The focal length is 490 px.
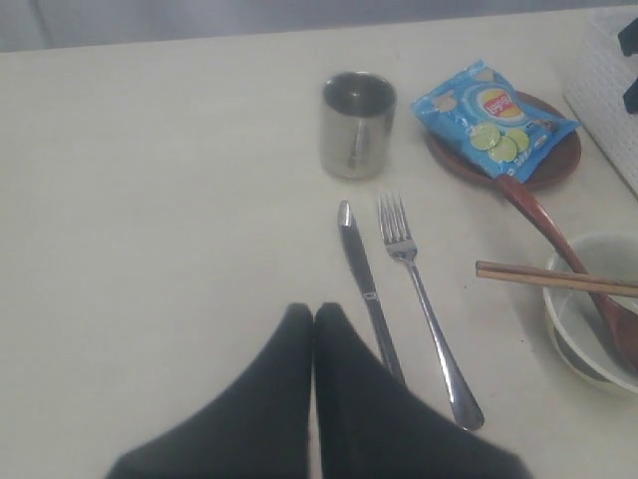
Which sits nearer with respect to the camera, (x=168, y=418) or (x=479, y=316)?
(x=168, y=418)

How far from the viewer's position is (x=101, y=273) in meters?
0.404

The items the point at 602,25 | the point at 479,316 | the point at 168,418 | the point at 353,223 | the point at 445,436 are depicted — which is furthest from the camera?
the point at 602,25

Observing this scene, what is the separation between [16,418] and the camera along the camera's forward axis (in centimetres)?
33.0

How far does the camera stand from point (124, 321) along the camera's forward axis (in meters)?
0.377

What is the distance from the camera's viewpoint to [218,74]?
0.585 meters

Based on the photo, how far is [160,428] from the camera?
329 mm

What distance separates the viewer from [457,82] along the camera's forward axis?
50.1cm

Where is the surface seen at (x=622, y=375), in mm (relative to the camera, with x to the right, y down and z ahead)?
(213, 110, 345)

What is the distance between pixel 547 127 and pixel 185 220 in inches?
13.77

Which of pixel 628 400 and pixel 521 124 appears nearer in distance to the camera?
pixel 628 400

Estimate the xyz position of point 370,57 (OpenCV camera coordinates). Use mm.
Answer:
(66, -199, 614)

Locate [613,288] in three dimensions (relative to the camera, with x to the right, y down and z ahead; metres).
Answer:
(0.197, 0.047, 0.329)

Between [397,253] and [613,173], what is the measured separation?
249 millimetres

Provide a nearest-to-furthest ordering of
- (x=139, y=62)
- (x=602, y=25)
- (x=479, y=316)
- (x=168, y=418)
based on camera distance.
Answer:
(x=168, y=418) < (x=479, y=316) < (x=602, y=25) < (x=139, y=62)

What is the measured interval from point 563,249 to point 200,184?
316 mm

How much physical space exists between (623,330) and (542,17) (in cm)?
49.6

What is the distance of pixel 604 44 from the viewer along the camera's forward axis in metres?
0.508

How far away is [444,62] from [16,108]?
0.492m

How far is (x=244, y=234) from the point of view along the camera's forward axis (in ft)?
1.421

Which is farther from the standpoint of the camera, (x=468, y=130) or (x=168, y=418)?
(x=468, y=130)

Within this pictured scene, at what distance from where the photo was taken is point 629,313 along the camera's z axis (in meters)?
0.353

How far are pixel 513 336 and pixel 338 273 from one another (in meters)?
0.142
